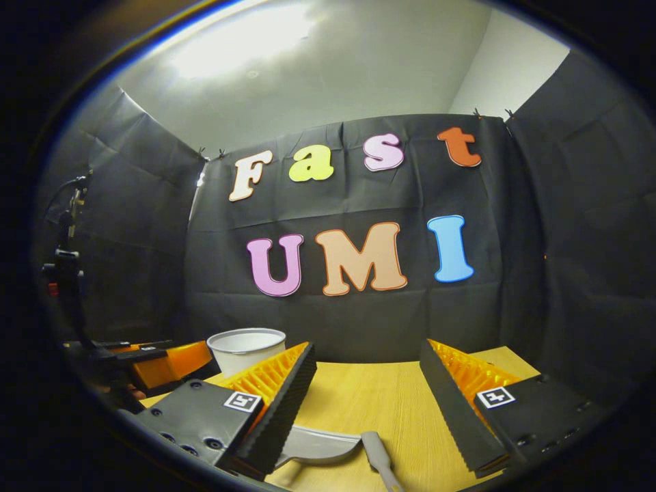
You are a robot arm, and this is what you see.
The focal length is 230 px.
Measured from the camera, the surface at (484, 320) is 539 millimetres away.
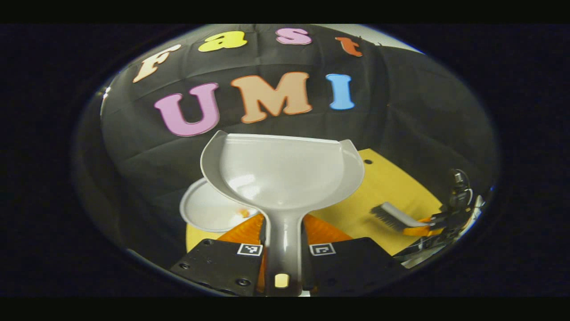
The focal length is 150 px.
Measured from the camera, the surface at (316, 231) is 99 millimetres away.
